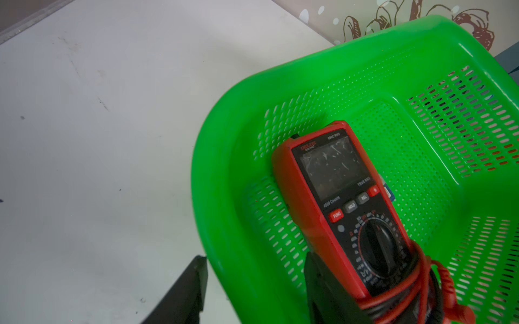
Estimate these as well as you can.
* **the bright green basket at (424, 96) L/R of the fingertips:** Right.
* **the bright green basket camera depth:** 0.265m.
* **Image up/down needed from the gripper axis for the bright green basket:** Up.
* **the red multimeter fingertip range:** 0.083m.
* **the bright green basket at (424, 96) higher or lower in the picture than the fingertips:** Higher.
